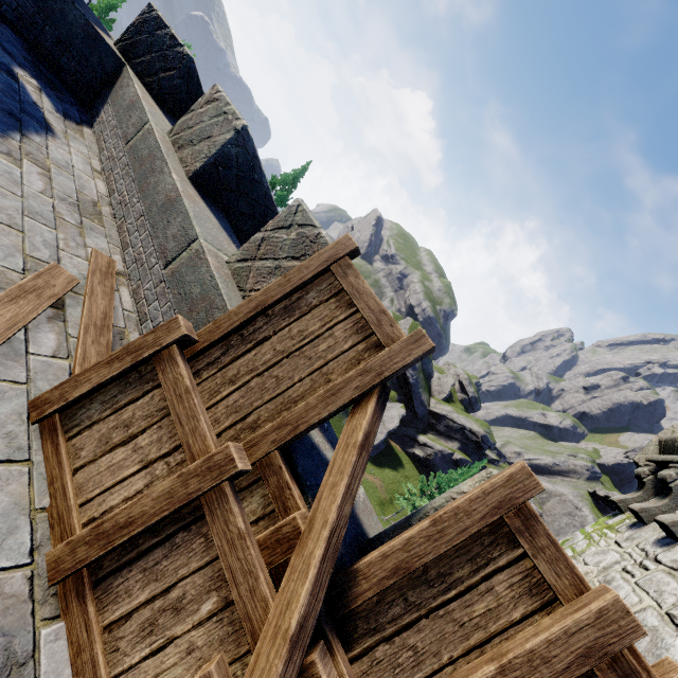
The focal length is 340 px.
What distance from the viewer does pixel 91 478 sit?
1.97 meters

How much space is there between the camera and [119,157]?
4.86 m

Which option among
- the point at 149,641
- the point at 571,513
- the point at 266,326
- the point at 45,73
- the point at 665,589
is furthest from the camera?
the point at 571,513

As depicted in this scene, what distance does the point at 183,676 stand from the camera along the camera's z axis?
154cm

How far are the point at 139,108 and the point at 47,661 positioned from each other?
6.21m

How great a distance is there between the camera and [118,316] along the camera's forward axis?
336 cm

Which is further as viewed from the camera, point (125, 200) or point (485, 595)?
point (125, 200)

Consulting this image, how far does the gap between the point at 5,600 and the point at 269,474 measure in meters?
1.29

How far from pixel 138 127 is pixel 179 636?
19.3ft

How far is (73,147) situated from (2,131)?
115 centimetres

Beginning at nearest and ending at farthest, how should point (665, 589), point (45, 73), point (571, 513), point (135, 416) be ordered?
1. point (135, 416)
2. point (665, 589)
3. point (45, 73)
4. point (571, 513)

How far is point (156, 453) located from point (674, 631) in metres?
3.82

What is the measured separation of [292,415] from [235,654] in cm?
116

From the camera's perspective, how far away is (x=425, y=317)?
256ft

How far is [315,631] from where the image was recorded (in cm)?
165

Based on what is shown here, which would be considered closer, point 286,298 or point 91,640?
point 91,640

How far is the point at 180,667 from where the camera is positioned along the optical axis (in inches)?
61.2

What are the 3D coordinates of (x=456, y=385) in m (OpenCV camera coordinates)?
(22.53, 8.87, 65.25)

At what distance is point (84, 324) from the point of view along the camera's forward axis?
286 cm

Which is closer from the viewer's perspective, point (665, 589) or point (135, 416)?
point (135, 416)

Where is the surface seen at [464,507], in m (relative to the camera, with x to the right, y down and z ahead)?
(0.67, 0.90, 1.80)

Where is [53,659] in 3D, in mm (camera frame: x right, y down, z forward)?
(-1323, 1485, 1571)

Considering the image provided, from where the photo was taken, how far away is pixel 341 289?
248 centimetres
